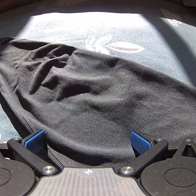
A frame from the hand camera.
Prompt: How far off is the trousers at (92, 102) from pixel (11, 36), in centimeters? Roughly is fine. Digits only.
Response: 31

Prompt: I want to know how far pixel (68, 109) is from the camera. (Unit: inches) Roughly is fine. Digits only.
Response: 6

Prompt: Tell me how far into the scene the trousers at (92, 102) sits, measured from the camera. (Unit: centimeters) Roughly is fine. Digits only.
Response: 16

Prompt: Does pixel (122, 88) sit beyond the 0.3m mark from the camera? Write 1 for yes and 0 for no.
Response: 0

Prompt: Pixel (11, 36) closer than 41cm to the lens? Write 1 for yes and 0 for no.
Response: 1

